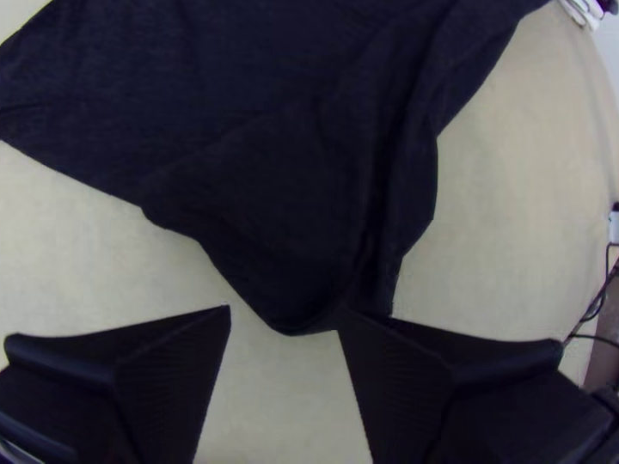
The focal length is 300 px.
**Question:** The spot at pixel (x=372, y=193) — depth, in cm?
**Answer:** about 16.2 centimeters

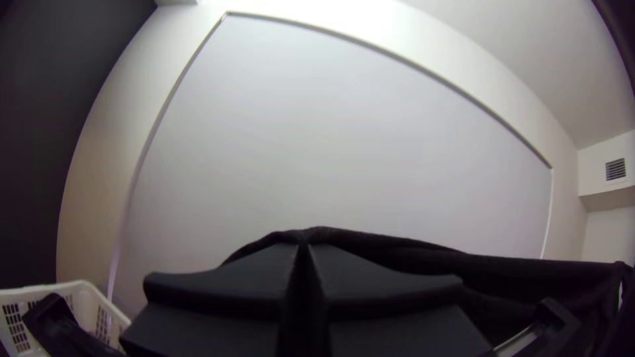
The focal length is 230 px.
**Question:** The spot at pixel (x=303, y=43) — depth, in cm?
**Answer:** about 76.4 centimeters

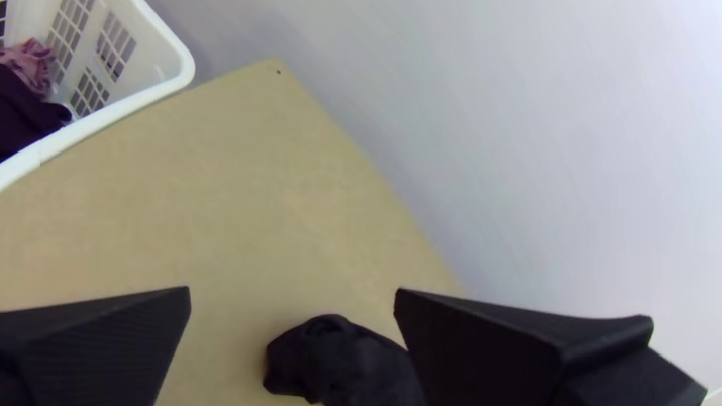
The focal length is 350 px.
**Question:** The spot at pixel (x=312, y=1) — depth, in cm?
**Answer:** about 45.6 centimeters

